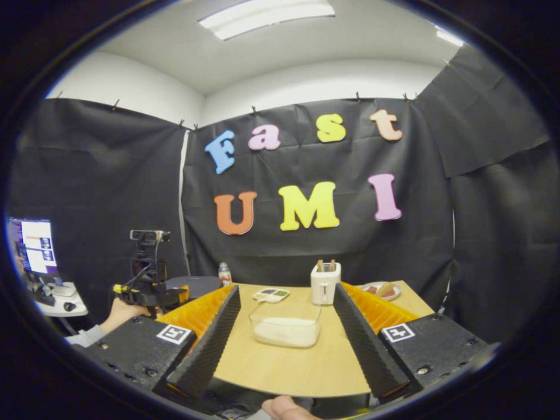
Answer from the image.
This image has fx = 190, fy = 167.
So how far away from us is the point at (x=420, y=121) in this picture in cm? No need to be exact. Don't use digits. Ninety-three centimetres.
So how far away from us is the point at (x=357, y=135) in this picture in cm? No need to be exact. Don't use digits. One hundred ten centimetres.
So how far away from us is the point at (x=308, y=318) in this picture in cm? No need to be exact. Don't use digits. Fifty-five centimetres.
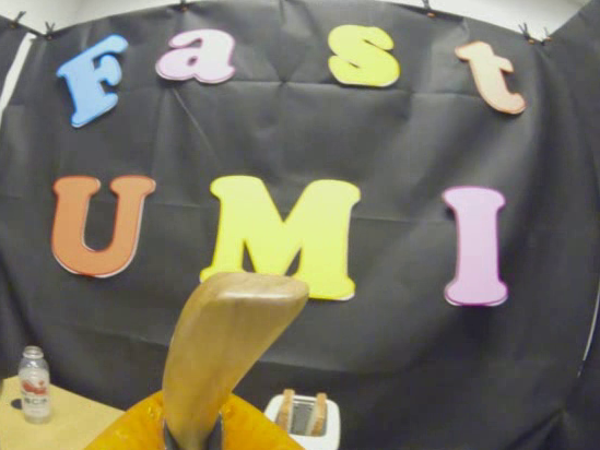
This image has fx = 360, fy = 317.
So how far away from us is the point at (x=368, y=375) in this picture in cm? No need to be exact. Don't use digits. Seventy-five centimetres.
So how far away from us is the point at (x=388, y=267) in this picture in cm? No need to be exact. Don't use digits. Eighty centimetres.
So how far away from us is the point at (x=138, y=303) in this picture in cm? No need to be exact. Don't use digits. Seventy-nine centimetres.
